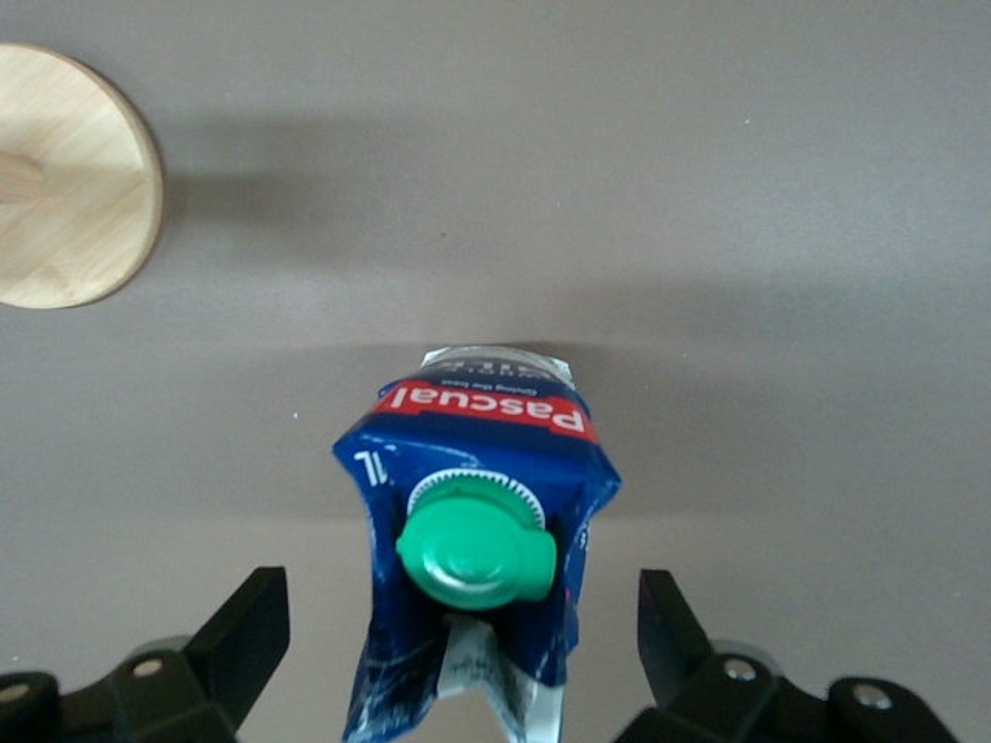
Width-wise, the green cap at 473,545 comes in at 1.4 inches.
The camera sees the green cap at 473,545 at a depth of 5.2 inches.
